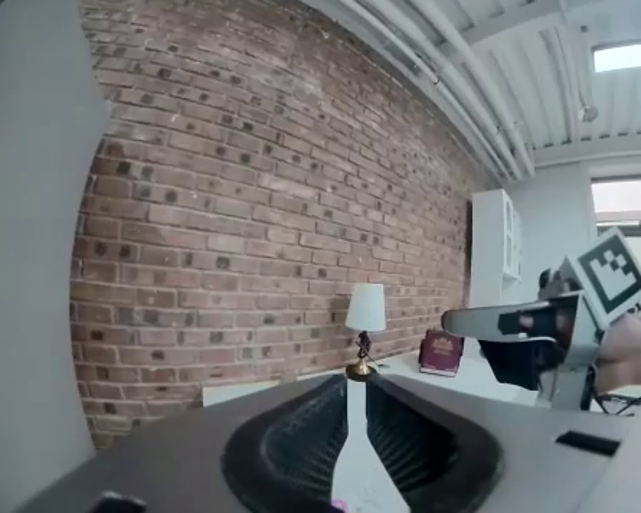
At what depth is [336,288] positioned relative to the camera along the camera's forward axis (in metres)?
0.881

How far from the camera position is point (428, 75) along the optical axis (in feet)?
3.603

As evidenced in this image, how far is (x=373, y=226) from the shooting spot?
994 millimetres

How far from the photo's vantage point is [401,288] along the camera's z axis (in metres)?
1.093

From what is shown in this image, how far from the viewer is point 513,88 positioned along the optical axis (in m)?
1.198

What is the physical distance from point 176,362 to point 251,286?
33.9 cm

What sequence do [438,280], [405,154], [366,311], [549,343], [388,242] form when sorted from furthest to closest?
[438,280], [405,154], [388,242], [366,311], [549,343]

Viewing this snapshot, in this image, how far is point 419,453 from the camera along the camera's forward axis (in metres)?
0.057

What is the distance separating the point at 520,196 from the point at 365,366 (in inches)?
111.87

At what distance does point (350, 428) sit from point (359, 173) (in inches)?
38.46

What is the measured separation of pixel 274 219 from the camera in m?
0.759

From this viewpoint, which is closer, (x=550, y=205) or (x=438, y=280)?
(x=438, y=280)

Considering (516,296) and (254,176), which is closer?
(254,176)

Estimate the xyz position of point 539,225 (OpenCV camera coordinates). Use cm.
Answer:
(251.9, -39.3, 176.5)

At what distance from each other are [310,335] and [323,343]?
0.243 ft

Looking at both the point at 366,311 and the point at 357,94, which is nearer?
the point at 366,311

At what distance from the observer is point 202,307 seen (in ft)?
2.076

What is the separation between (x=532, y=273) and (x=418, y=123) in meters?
2.138

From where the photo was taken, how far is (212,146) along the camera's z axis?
647 mm

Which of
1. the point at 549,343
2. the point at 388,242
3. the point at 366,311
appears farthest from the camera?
the point at 388,242

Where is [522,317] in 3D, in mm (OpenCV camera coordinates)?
(167, 51, 131)

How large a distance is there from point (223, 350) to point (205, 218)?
0.422 metres

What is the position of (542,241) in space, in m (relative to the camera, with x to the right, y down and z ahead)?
(2.510, -0.200, 1.723)
